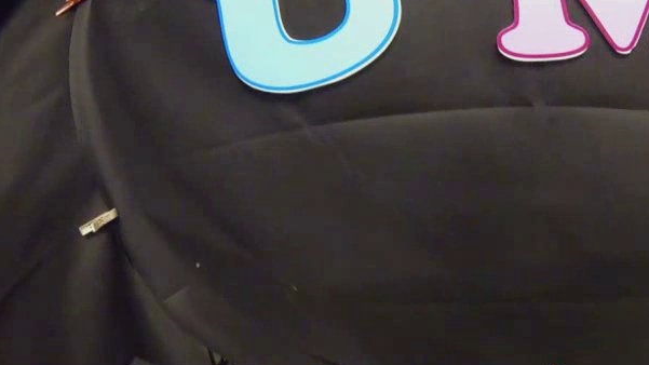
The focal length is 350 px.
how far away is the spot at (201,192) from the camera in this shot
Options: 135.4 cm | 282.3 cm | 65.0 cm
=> 65.0 cm
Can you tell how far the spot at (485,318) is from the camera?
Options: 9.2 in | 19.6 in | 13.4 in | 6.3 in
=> 19.6 in
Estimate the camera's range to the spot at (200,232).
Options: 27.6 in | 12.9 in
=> 27.6 in
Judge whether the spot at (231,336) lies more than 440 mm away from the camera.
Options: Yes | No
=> Yes
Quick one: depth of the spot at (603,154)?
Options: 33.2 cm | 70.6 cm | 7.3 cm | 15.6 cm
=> 33.2 cm
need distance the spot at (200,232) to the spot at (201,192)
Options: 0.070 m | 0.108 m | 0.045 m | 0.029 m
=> 0.108 m
